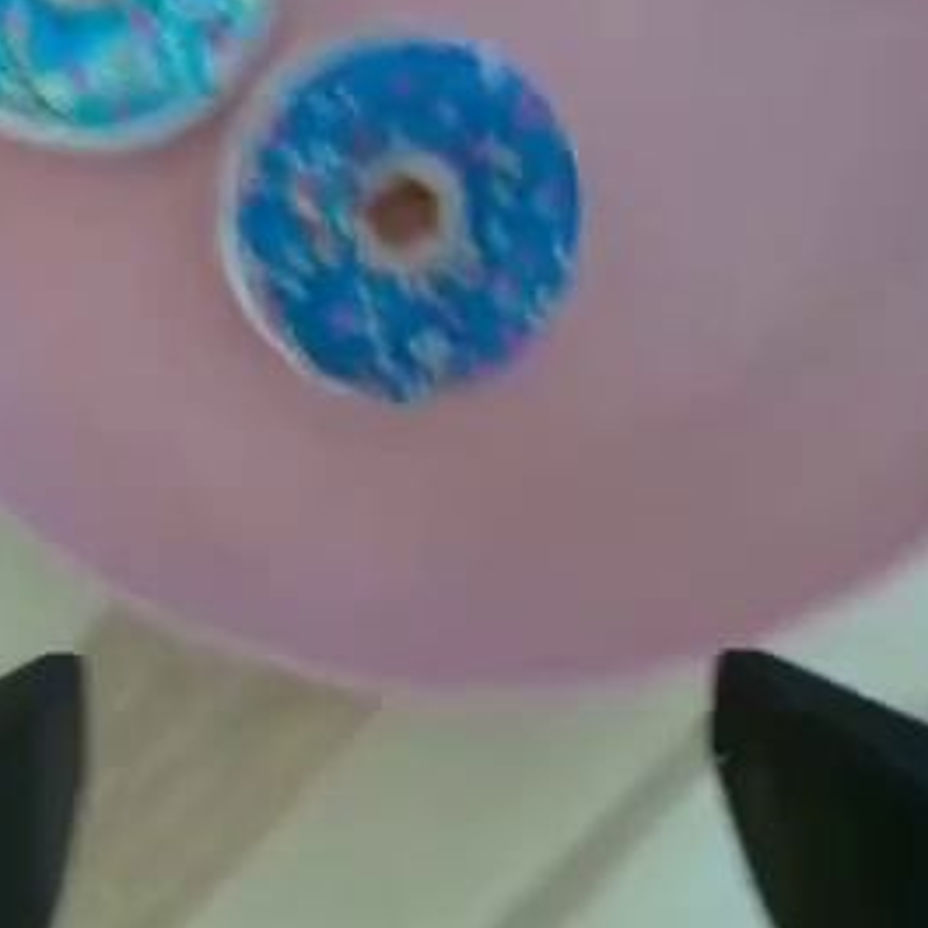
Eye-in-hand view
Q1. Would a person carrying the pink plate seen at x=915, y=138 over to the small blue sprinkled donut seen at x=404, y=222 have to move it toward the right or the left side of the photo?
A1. Left

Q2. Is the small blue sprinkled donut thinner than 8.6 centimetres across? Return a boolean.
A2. True

